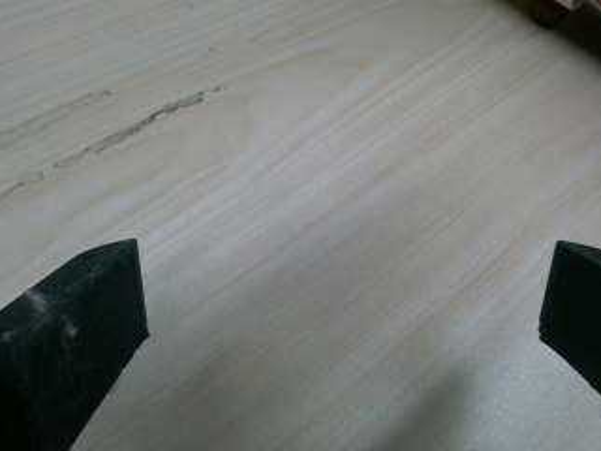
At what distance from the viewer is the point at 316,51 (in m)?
0.179

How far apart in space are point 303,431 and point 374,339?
32 mm

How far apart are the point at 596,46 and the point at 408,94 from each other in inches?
3.89

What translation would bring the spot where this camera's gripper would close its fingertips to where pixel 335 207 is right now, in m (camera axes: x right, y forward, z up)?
(0.001, 0.026, 0.014)

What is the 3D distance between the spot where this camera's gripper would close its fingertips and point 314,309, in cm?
2.1

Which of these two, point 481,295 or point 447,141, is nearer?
point 481,295

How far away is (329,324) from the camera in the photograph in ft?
0.393

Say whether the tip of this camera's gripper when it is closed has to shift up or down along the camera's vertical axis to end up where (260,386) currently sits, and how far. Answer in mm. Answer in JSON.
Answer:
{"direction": "down", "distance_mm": 36}

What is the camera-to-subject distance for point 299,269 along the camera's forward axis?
128 millimetres

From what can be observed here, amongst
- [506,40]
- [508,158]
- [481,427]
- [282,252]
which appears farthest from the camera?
[506,40]

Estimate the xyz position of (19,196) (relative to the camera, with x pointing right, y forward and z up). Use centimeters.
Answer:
(-9.6, 14.0, 1.0)

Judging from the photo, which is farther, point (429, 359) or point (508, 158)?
point (508, 158)

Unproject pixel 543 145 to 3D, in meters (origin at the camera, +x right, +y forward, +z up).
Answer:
(0.094, 0.155, 0.031)

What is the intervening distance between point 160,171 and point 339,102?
74 millimetres

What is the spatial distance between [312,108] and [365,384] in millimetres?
104

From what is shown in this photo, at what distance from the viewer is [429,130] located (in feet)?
0.516

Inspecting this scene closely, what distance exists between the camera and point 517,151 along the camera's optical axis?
153 mm

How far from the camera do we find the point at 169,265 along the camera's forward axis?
12.8 cm

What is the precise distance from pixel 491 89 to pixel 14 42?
207mm

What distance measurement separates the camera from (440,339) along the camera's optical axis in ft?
0.387

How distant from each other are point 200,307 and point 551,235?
0.117 meters

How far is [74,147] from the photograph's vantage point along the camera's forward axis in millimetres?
150

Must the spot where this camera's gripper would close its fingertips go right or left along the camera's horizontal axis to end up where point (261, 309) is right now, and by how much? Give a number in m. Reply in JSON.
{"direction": "left", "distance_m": 0.023}

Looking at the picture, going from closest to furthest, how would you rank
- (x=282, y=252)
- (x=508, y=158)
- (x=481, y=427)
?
(x=481, y=427)
(x=282, y=252)
(x=508, y=158)

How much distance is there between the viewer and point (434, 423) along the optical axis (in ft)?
0.351

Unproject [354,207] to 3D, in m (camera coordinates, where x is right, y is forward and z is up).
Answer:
(0.018, 0.140, 0.006)

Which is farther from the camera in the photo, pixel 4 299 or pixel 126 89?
pixel 126 89
